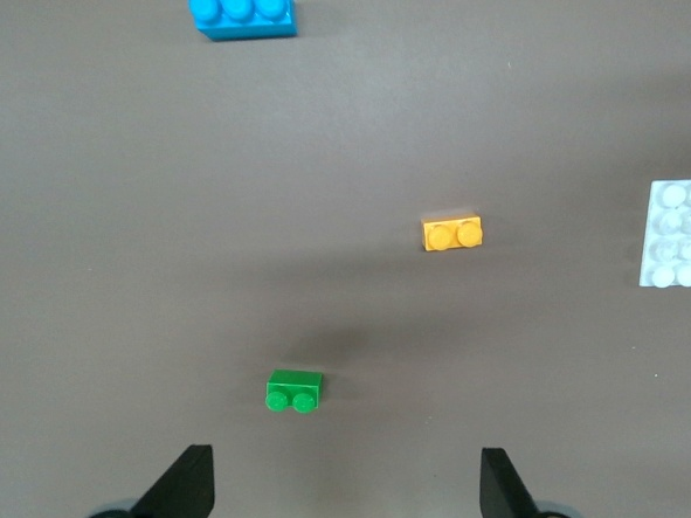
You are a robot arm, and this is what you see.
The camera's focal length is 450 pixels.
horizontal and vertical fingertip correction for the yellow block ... 3.5 in right, then 3.5 in up
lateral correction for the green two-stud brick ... left
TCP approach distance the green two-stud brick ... 14.9 in
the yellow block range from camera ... 19.5 in
